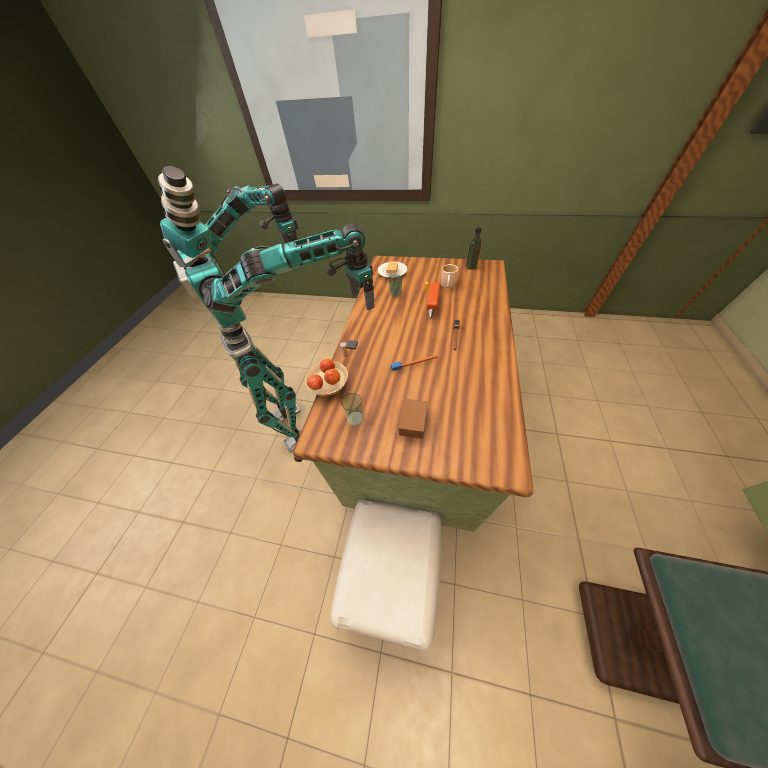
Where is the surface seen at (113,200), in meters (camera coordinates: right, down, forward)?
(-2.764, -1.875, 2.836)

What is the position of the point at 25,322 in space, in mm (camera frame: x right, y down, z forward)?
(-3006, -516, 2328)

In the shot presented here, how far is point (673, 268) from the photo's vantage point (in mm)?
2230

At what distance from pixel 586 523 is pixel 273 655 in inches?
69.79

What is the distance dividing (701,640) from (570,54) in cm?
264.6

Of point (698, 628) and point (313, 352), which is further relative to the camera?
point (313, 352)

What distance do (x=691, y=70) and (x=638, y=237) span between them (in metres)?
0.858

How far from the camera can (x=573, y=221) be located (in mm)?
2111

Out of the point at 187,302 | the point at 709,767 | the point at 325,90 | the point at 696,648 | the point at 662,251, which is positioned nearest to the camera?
the point at 696,648

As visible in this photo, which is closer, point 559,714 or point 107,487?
point 559,714

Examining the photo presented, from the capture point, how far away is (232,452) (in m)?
1.997

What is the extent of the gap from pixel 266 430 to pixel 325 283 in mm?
1703

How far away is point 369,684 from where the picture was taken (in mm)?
1246

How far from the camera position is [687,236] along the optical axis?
6.719 feet

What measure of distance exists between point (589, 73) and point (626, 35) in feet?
0.561

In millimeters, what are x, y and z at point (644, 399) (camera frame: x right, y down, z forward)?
(1924, 115, 2051)

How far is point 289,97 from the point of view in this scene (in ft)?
6.098

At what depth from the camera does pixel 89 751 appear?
3.863 feet

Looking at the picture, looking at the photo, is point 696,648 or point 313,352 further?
point 313,352

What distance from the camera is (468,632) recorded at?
133.1 centimetres

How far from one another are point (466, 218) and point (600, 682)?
2.836 meters

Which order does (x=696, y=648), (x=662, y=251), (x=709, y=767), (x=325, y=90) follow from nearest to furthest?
(x=696, y=648) → (x=709, y=767) → (x=325, y=90) → (x=662, y=251)

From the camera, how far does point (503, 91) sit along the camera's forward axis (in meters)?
1.677
